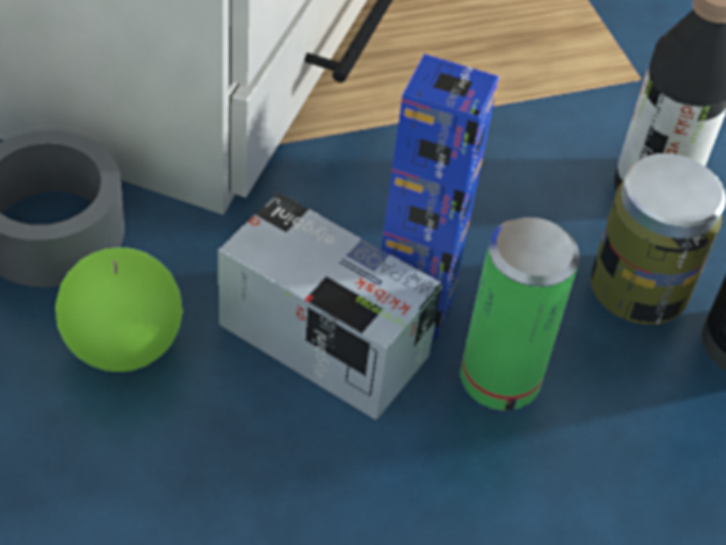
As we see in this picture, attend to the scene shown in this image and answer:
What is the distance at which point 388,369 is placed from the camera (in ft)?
2.696

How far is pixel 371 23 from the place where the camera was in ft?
3.319

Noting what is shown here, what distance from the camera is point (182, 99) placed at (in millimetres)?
888

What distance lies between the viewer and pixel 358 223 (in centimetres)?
96.4

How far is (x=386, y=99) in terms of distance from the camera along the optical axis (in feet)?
3.446

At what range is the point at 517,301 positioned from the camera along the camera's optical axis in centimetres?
78.1

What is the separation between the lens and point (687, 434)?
34.18 inches

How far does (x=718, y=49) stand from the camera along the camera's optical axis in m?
0.885

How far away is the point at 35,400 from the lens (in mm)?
846

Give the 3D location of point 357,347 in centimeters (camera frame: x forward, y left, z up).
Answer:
(81.6, 0.3, -4.6)

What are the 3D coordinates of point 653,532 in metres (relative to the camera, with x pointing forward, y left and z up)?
(0.820, -0.176, -0.157)

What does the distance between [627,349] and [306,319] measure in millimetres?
228

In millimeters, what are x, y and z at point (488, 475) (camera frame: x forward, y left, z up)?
(836, -77, -126)
